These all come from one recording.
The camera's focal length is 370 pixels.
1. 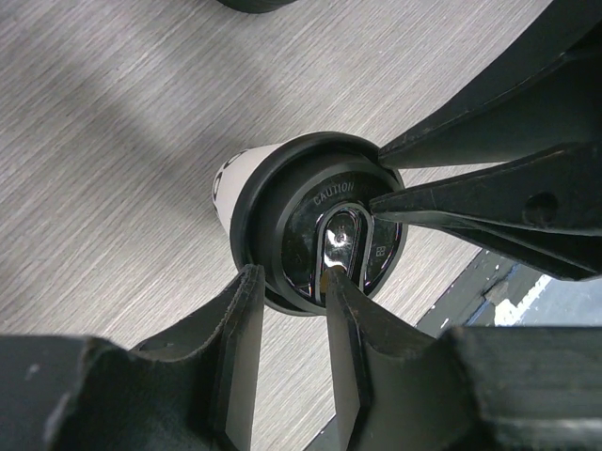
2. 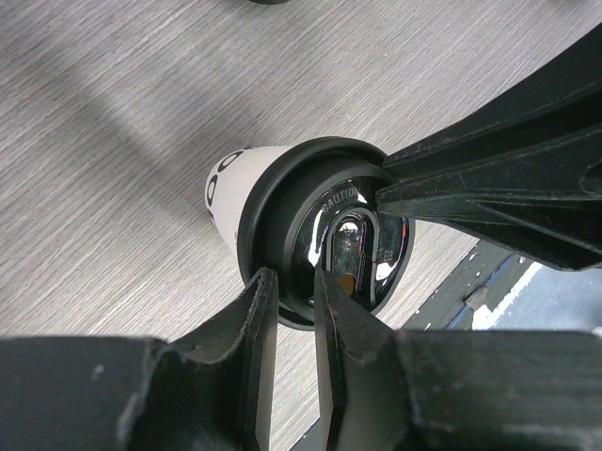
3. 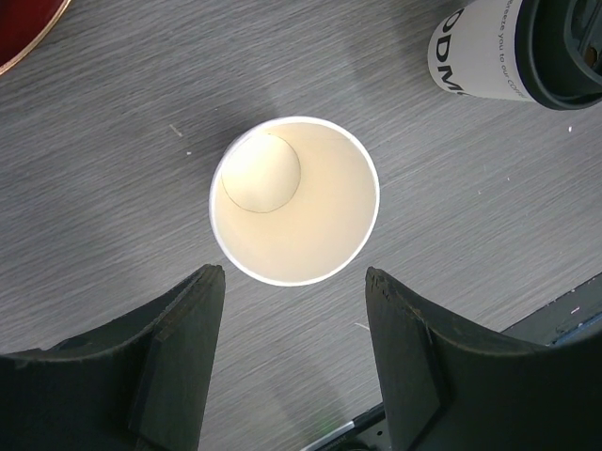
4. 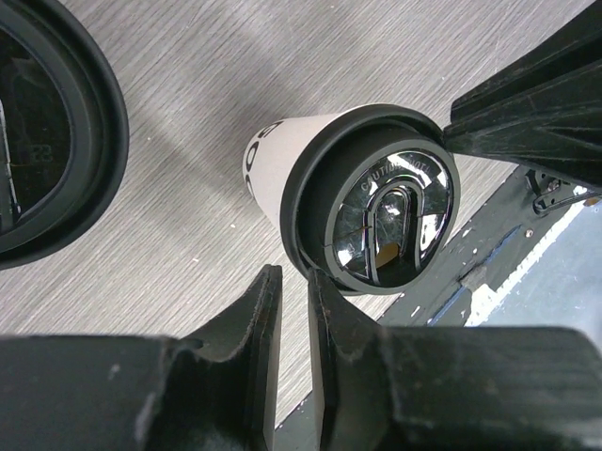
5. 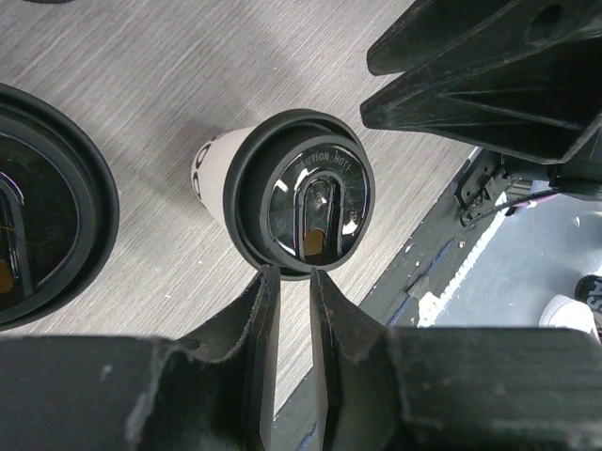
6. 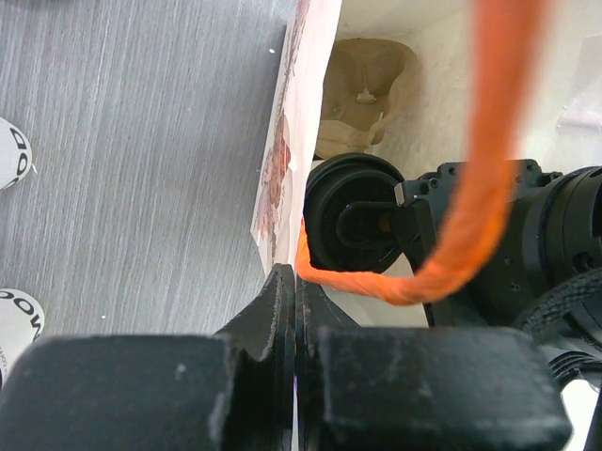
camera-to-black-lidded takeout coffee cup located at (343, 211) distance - 23.4 cm
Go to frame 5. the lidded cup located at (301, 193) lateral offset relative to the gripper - 0.4 cm right
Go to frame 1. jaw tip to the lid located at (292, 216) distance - 2.3 cm
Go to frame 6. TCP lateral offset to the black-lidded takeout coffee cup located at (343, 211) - 3.0 cm right
